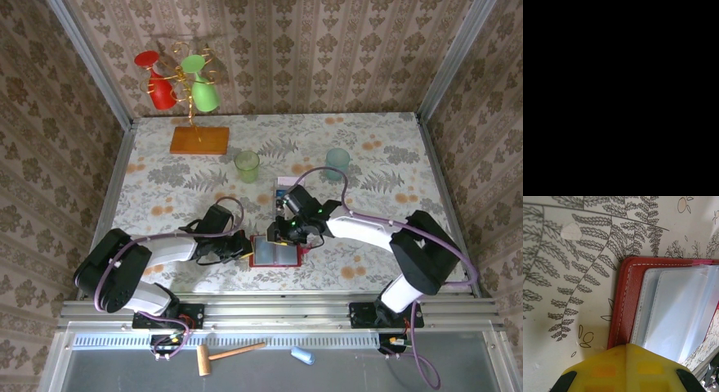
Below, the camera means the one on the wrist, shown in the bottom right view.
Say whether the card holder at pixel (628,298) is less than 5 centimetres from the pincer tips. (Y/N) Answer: Y
